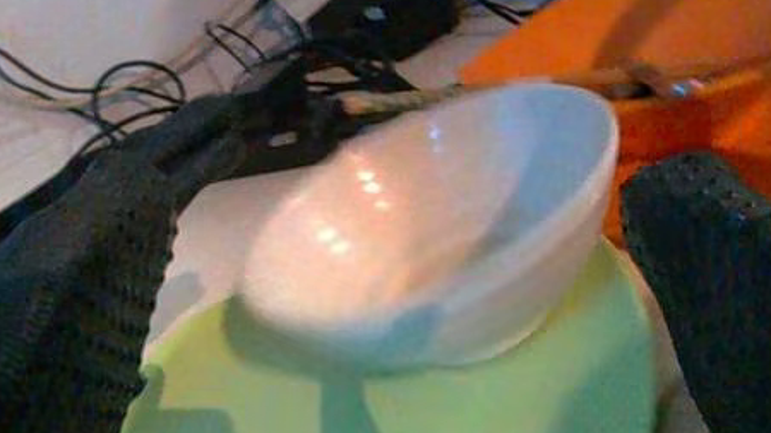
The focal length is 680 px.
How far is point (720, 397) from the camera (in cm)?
7.9
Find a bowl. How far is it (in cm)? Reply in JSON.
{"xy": [429, 245], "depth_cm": 30.7}
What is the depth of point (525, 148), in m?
0.29
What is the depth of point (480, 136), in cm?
30.3
